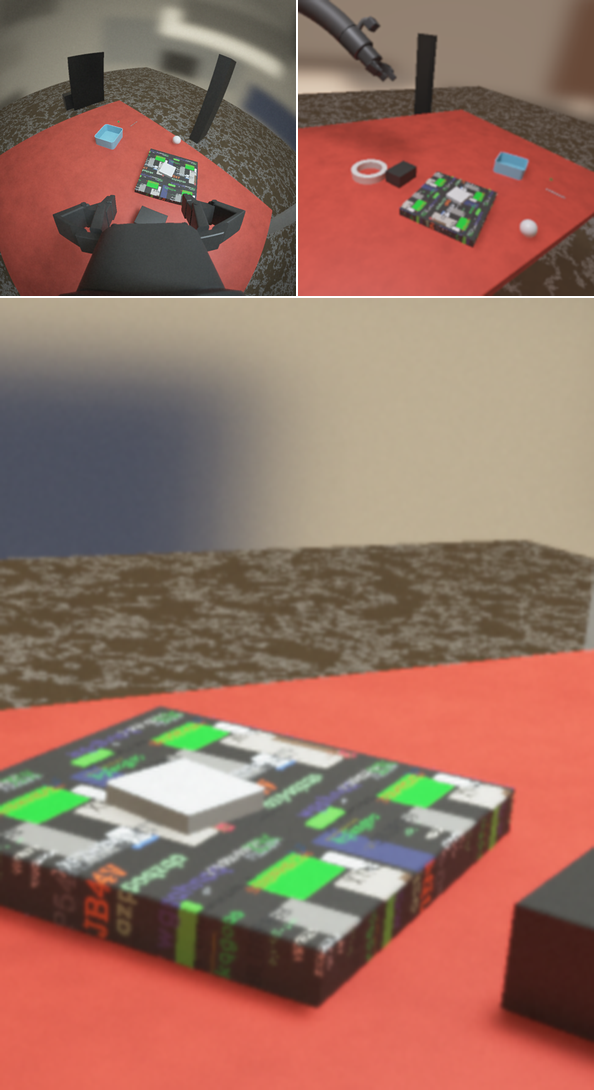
What depth would a depth sensor at the camera report for the tray at pixel column 109, row 135, in mm? 595 millimetres
How far away from the viewer does the box at pixel column 150, row 216 sit, in mm? 332 millimetres
What's the depth of the ball at pixel column 176, row 140 in this frame, in mm? 591 millimetres
Is the separation between the spot at column 100, row 164 and the camera under 880 millimetres? (yes/no) Yes
Pick the farther one: the spot at column 211, row 131 or the spot at column 235, row 154. The spot at column 211, row 131
What distance separates the spot at column 153, row 125 from the camera, in mm? 699 millimetres
Measured from the camera, is the spot at column 53, row 266 farther than the tile at pixel column 167, row 170? (yes/no) No
what is distance of the spot at column 36, row 165 to the camera
In mm, please. 421 millimetres
